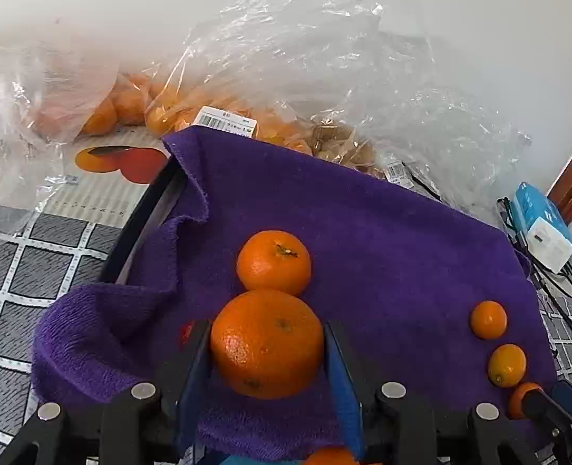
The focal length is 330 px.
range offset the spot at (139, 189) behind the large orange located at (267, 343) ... 13.5 centimeters
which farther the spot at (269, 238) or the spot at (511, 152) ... the spot at (511, 152)
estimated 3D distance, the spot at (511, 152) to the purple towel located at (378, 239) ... 21.6 centimeters
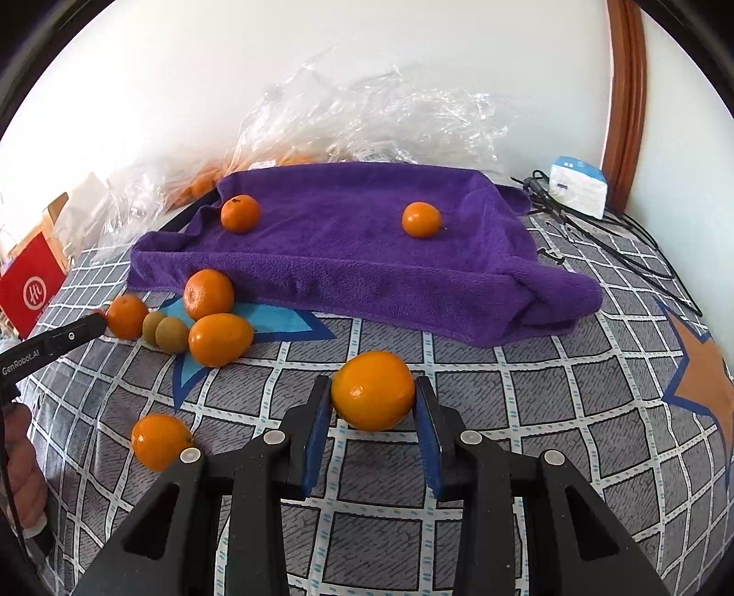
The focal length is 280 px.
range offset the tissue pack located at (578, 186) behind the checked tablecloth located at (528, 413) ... 15.9 centimeters
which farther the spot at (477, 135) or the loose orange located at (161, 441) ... the spot at (477, 135)
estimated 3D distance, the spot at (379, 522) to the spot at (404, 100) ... 46.0 centimeters
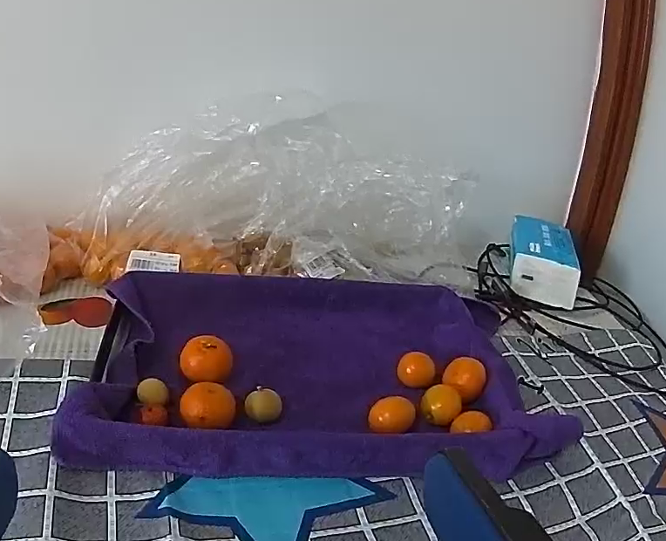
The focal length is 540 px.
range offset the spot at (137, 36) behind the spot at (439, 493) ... 41.1 centimeters
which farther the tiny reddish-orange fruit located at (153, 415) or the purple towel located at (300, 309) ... the purple towel
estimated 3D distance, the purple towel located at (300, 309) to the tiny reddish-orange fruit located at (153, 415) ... 20.3 centimeters
